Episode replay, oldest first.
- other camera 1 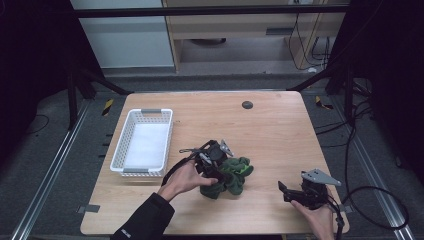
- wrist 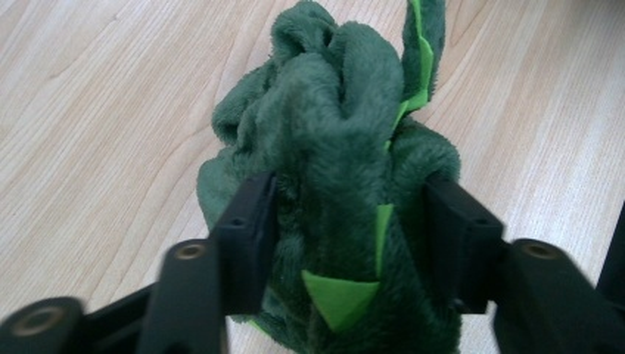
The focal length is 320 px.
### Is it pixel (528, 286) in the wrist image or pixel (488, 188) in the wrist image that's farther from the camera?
Looks like pixel (488, 188) in the wrist image.

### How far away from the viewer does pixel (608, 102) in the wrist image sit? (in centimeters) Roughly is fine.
It's about 20 centimetres away.

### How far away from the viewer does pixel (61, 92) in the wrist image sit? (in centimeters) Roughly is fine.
I'd estimate 21 centimetres.

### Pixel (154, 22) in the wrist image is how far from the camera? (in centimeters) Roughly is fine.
Roughly 21 centimetres from the viewpoint.

